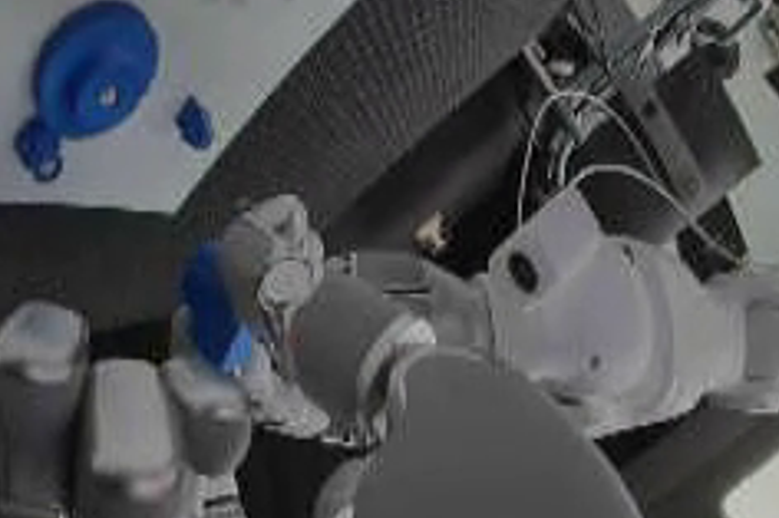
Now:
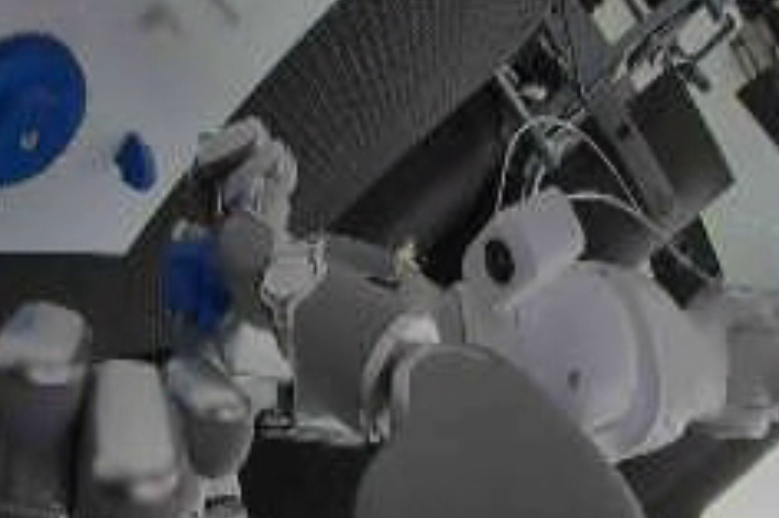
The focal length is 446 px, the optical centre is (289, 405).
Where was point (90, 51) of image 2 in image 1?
[164, 18]
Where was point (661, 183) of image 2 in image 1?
[687, 161]
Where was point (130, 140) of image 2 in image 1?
[189, 104]
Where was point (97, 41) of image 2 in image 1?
[170, 9]
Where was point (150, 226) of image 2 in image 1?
[197, 190]
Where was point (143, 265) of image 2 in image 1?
[190, 228]
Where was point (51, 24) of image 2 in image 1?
out of view
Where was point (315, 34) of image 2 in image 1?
[358, 9]
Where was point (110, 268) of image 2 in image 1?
[163, 226]
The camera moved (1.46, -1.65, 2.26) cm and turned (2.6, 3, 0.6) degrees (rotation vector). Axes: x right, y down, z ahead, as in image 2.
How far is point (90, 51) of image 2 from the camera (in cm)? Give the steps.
Match in image 1: (164, 18)
Lens distortion: too large to triangulate
Depth ≈ 15.7 cm
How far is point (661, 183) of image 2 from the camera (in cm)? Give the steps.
Match in image 1: (687, 161)
Lens distortion: too large to triangulate
Depth ≈ 80.1 cm
